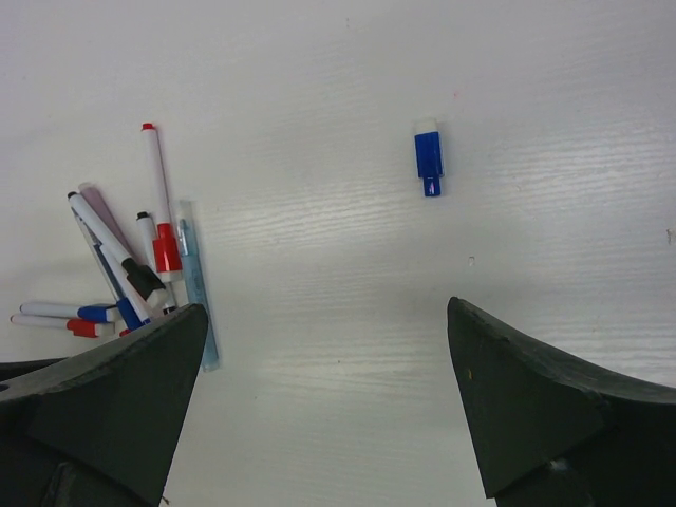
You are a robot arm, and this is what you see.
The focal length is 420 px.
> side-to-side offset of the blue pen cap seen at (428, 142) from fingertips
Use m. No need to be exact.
0.05 metres to the right
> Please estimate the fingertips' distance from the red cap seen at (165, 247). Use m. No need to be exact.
0.18 metres
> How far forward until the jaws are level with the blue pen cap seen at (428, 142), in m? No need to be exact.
0.11 metres
